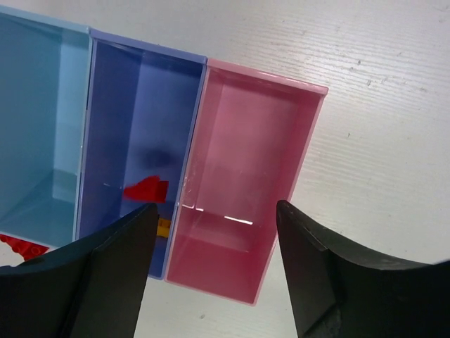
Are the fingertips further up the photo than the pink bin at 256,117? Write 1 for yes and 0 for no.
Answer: 0
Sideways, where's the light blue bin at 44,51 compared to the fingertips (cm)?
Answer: left: 14.3 cm
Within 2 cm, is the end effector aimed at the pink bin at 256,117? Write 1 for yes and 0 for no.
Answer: 0
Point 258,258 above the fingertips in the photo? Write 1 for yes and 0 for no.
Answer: 0
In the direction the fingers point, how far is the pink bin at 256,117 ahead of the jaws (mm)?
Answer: approx. 108 mm
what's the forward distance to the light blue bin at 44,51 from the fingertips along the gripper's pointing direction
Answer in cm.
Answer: approx. 14.0 cm
